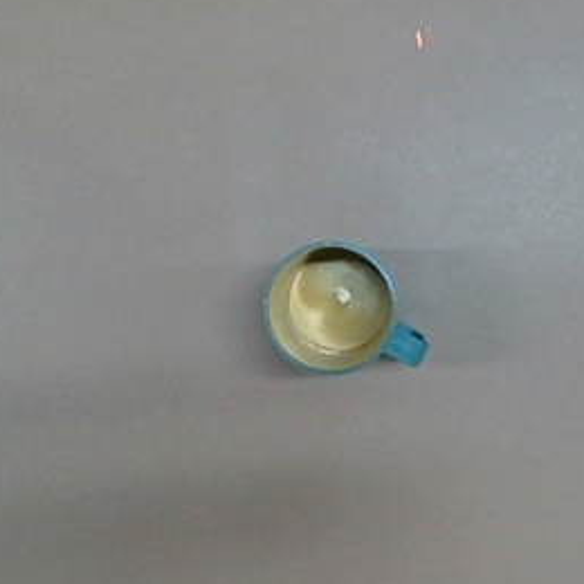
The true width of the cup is 9.0 cm.
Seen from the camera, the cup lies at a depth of 61.5 cm.
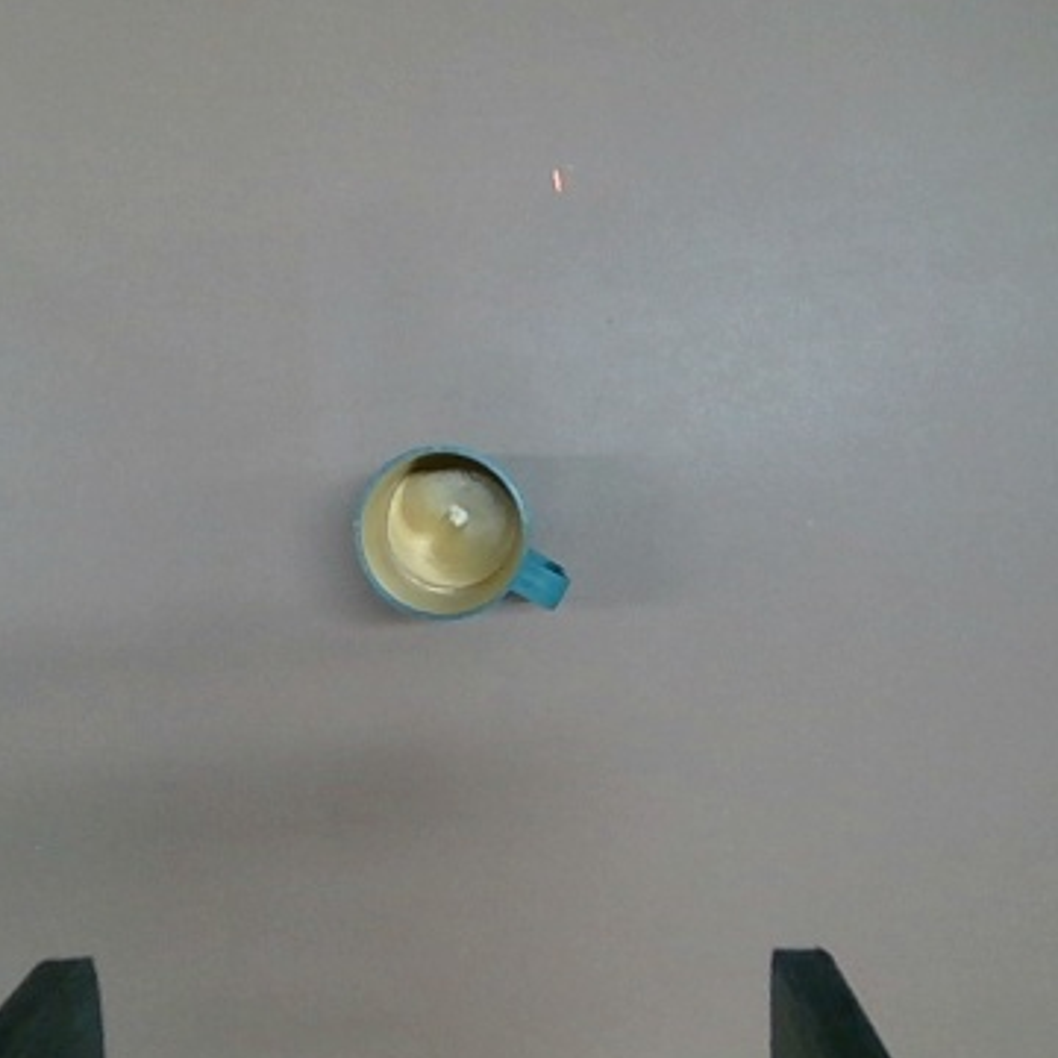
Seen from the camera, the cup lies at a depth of 62.6 cm.
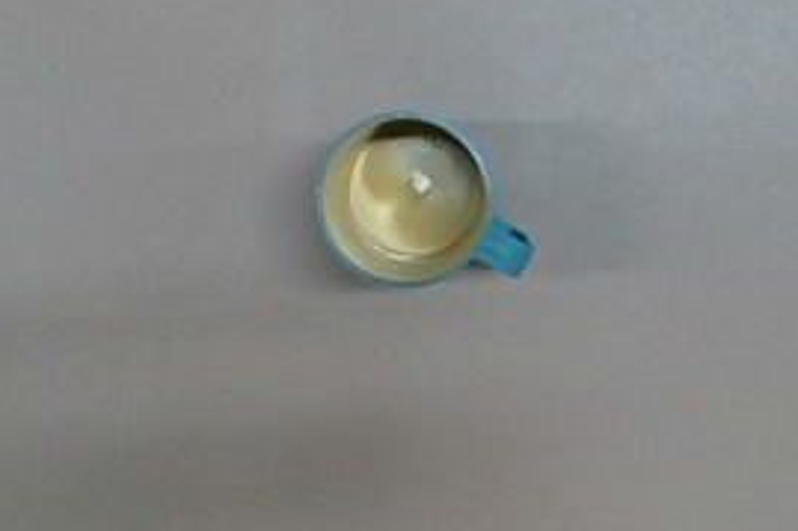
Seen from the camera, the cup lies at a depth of 62.7 cm.
